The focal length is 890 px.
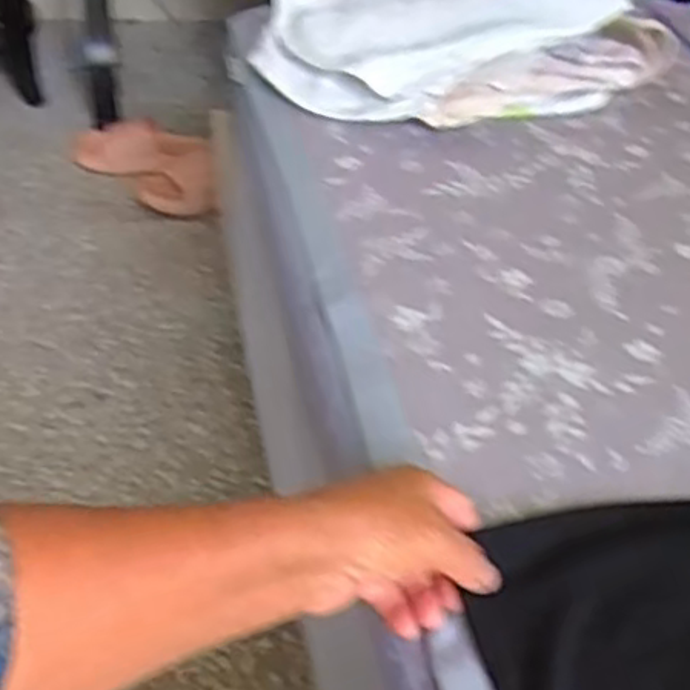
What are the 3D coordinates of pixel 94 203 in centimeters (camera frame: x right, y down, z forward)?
(-44.8, -25.8, 166.7)

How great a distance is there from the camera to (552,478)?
21.85 inches

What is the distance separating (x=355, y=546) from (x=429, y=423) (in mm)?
173

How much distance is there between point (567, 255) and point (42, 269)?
1002mm

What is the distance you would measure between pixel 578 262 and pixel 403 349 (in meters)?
0.192

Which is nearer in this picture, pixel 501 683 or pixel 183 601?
pixel 183 601

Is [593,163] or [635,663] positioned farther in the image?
[593,163]

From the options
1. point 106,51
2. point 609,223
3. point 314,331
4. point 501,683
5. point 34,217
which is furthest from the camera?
point 106,51

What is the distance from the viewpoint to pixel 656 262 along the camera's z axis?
74.6 cm

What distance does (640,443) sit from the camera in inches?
22.76

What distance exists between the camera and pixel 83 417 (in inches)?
50.25

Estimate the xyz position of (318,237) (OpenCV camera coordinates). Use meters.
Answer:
(-0.021, -0.092, 0.766)

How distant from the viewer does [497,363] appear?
0.634 meters

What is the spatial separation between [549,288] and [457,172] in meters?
0.184

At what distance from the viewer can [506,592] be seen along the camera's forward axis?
19.25 inches

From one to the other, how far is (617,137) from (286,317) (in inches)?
16.98

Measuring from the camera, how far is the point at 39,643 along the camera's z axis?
1.184 feet

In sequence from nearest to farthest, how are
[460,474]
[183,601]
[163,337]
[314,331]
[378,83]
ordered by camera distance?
[183,601], [460,474], [314,331], [378,83], [163,337]

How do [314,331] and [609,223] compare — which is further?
[609,223]

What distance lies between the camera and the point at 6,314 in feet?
4.666

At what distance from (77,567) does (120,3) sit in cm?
230.3

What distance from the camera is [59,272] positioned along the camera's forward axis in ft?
4.893

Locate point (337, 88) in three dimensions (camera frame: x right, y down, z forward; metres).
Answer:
(-0.007, -0.262, 0.906)
